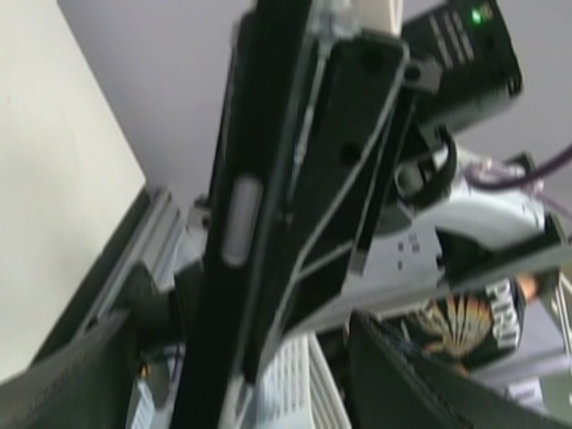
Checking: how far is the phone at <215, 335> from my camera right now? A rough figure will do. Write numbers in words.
thirteen centimetres
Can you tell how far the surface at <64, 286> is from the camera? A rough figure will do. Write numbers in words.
fifty-four centimetres
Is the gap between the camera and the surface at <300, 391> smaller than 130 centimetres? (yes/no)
yes
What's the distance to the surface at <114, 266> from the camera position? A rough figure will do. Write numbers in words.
sixty-five centimetres
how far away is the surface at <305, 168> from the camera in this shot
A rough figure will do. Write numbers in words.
twenty centimetres
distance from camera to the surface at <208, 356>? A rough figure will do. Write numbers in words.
thirteen centimetres
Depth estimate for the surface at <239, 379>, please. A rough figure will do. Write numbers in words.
fifteen centimetres
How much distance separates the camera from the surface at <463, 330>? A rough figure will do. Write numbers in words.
two hundred twenty centimetres
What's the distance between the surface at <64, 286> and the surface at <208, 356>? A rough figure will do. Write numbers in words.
forty-five centimetres
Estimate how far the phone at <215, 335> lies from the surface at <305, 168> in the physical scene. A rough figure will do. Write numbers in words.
nine centimetres
